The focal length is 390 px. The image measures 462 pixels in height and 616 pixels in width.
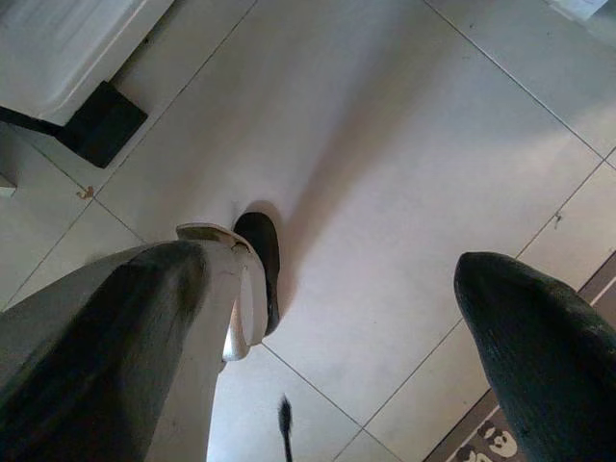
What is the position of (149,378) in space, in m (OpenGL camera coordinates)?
(-0.029, -0.027, -0.071)

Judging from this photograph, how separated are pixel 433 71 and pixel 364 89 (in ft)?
0.37

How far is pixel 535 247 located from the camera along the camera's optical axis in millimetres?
623

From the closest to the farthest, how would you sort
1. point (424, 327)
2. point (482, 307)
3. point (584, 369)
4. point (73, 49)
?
point (584, 369), point (482, 307), point (73, 49), point (424, 327)

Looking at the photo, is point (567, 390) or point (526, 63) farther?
point (526, 63)

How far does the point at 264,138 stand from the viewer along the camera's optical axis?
0.61m

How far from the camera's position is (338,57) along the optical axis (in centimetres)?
59.5

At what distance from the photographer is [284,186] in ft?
2.02

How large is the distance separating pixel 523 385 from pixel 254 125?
578mm

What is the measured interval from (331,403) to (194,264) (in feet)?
2.04

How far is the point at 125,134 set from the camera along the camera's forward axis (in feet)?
1.97

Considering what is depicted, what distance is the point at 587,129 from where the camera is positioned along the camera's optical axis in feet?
2.00

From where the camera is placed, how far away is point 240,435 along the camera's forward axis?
65.2 cm

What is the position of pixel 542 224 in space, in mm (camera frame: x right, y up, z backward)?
(379, 6, -620)

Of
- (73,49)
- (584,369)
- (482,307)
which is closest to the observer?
(584,369)

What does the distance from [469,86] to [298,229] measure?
0.35m

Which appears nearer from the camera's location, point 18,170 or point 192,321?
point 192,321

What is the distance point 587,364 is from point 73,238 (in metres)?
0.71

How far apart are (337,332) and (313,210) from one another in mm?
203

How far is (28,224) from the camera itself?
0.63 meters

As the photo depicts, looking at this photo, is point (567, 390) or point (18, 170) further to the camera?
point (18, 170)

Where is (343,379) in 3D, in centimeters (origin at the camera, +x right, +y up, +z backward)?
(6.0, -25.0, -64.0)

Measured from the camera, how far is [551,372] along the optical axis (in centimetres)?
6.8
